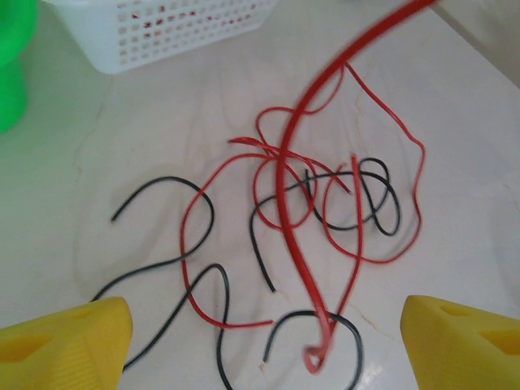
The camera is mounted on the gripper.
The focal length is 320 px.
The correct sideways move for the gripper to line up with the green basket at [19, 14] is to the left.
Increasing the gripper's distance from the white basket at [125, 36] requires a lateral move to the right.
